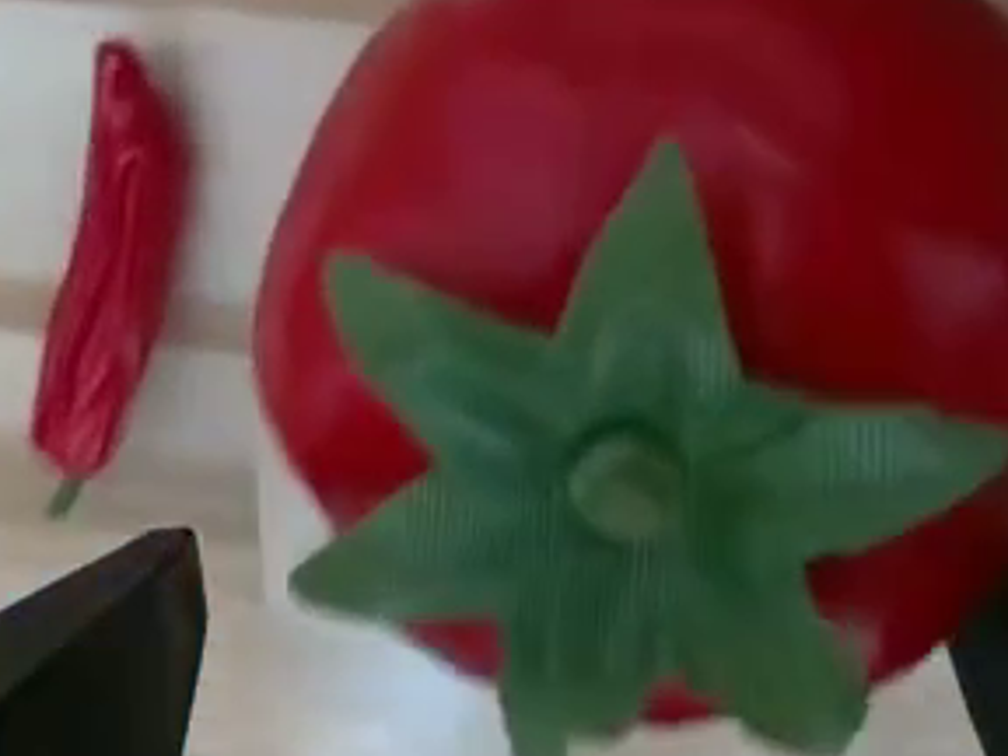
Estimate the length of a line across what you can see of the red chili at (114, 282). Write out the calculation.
Physical size ≈ 1.3 cm
Opposite edges: (65, 273), (175, 294)
Size in pixels = √((175 − 65)² + (294 − 273)²) = 112 px
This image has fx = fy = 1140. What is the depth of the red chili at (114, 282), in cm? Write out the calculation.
Distance from the camera = focal length × physical size ÷ size in pixels = 1140 × 1.3 ÷ 112 = 13.2 cm
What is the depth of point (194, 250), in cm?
14.1
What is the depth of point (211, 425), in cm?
15.6
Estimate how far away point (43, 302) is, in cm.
14.8
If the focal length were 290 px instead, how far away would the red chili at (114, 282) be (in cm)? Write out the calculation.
Distance from the camera = focal length × physical size ÷ size in pixels = 290 × 1.3 ÷ 112 = 3.4 cm
